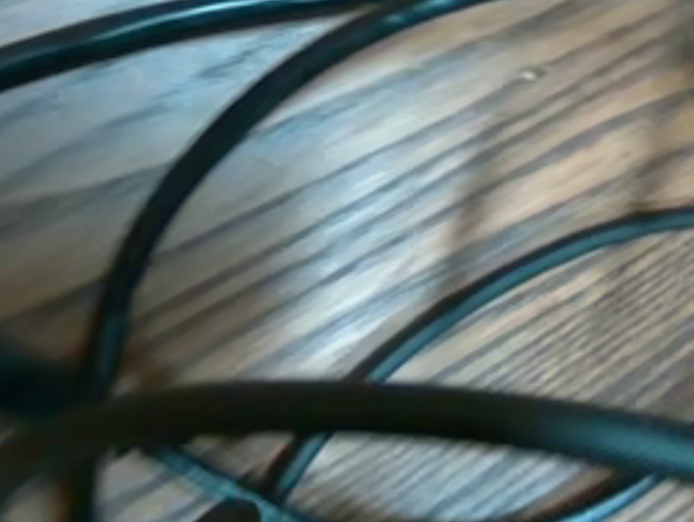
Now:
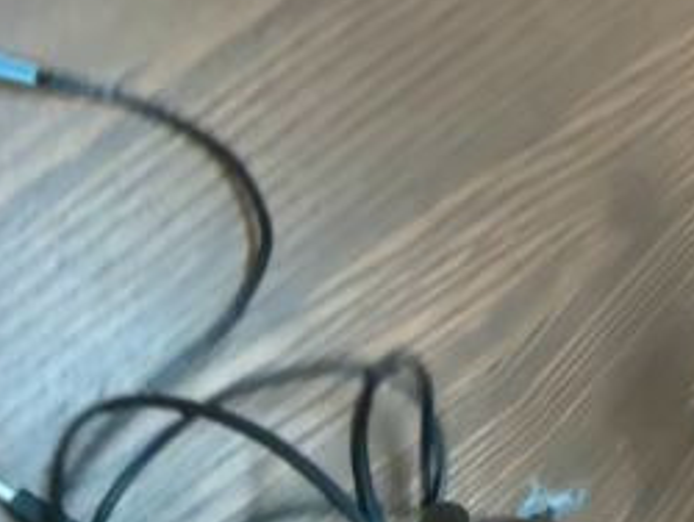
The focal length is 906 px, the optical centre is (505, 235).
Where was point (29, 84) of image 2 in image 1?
out of view
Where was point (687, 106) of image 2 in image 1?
out of view
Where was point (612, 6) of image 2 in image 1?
out of view
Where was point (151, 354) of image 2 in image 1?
out of view
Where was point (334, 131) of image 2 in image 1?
out of view
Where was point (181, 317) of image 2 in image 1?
out of view
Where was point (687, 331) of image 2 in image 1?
out of view
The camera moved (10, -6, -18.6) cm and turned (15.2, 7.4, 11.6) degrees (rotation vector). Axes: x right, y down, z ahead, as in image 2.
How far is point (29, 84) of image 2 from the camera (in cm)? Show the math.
Same point in image 1: out of view, so can't triangulate
Estimated depth ~ 35.1 cm
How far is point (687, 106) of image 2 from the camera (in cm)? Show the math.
Same point in image 1: out of view, so can't triangulate
Estimated depth ~ 50.8 cm
